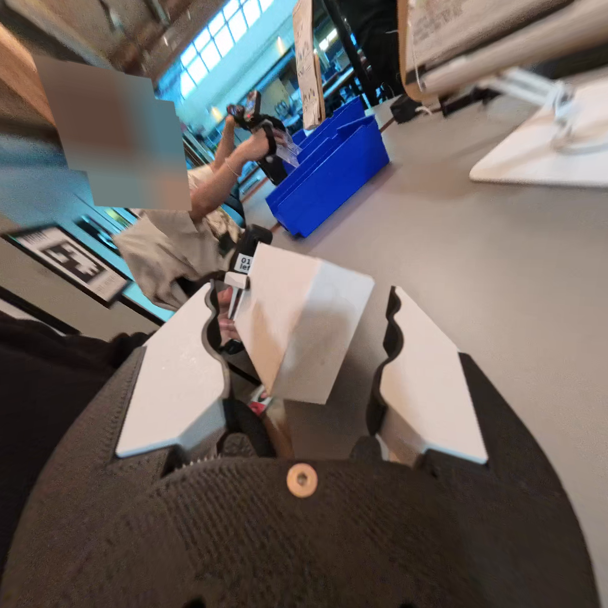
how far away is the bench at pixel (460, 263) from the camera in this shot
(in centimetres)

Looks like 27.4 centimetres.

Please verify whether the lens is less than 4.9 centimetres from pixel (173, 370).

nope

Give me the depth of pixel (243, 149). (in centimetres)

82.8 centimetres.

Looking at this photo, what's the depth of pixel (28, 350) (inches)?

About 12.1 inches from the camera.

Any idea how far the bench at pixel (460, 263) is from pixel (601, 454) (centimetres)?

Around 18.7 centimetres.

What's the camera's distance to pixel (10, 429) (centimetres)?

Close to 22.2 centimetres.

